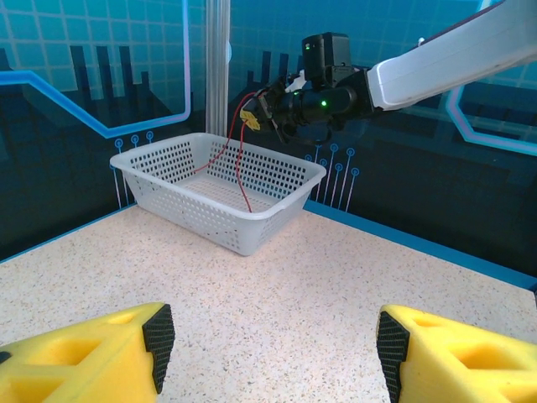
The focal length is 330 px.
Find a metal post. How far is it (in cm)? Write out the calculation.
Position in the image: (217, 67)
Edges: (206, 68), (228, 68)
Size in the image = 228 - 206 = 22 px
Real size: about 5.0 cm
Distance from the camera = focal length * real size / size in the image = 330 * 5.0 / 22 = 75.0 cm
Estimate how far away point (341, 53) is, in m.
0.46
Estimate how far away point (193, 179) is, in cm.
77.6
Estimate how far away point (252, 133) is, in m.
0.79
